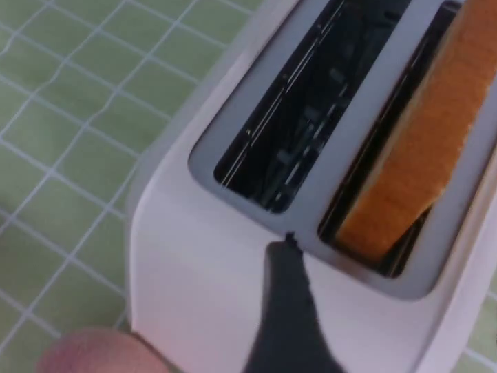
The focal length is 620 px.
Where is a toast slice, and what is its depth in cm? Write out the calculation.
Pixel: (410, 175)
Edges: (423, 80), (478, 110)
Size in pixels = sqrt((478 - 423)^2 + (110 - 80)^2) = 63 px
Real size: about 1.9 cm
Distance = focal length * real size / size in pixels = 620 * 1.9 / 63 = 18.7 cm
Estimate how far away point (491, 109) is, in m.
0.26
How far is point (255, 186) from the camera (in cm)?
26.2
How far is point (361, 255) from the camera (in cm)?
22.0
